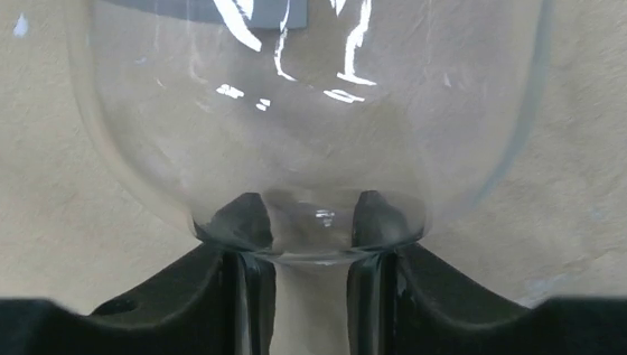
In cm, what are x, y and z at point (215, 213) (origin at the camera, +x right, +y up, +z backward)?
(-3.3, -1.2, -16.2)

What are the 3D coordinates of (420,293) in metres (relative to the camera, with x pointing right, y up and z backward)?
(0.018, -0.019, -0.081)

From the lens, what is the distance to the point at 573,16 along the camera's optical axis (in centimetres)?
13.4

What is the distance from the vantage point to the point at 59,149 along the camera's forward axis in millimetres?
167

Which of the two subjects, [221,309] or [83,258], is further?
[83,258]

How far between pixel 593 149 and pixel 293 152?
0.089 metres

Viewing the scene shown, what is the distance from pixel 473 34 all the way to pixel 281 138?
0.216 feet

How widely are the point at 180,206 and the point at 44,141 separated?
0.053 m

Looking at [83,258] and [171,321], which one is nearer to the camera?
[171,321]

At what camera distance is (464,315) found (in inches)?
2.69

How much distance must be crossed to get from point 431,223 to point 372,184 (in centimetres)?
2.2

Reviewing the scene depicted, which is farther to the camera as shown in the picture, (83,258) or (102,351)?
(83,258)

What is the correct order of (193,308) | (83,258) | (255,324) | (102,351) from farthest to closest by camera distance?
(83,258)
(255,324)
(193,308)
(102,351)

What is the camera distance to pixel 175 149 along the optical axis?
0.532ft

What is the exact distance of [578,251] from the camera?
0.478 feet

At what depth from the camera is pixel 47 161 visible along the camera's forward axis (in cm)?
16.9

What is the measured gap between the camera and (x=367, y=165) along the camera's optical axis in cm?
15.4

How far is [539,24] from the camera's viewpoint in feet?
0.447

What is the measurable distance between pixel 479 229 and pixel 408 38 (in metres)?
0.062

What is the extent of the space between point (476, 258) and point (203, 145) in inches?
3.71

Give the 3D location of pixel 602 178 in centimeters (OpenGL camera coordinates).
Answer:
(8.5, 0.0, -14.1)

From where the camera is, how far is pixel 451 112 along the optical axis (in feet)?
0.480

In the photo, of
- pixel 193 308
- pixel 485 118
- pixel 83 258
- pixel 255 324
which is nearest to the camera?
pixel 193 308
